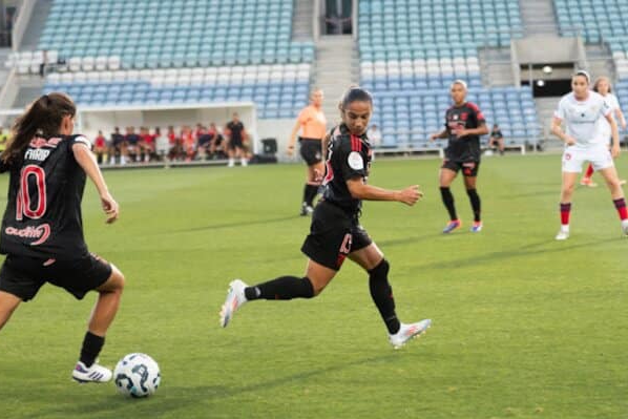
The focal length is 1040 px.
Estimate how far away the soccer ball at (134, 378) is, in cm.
626.2
